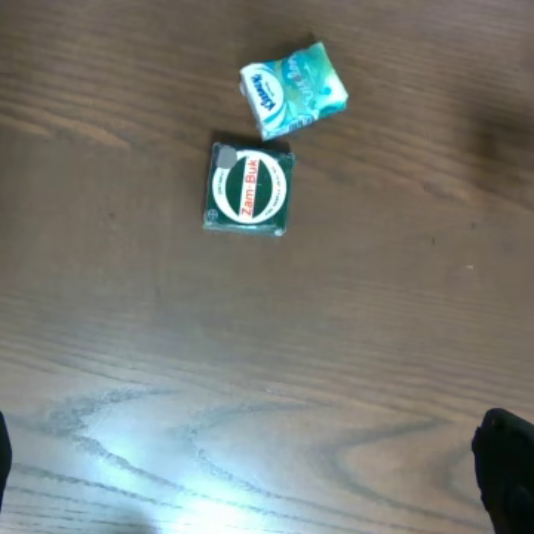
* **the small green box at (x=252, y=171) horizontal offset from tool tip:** right: 0.4 inches
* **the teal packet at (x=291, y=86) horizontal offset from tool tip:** right: 1.5 inches
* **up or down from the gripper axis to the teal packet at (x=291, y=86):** up
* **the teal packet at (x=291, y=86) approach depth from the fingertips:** 12.2 inches
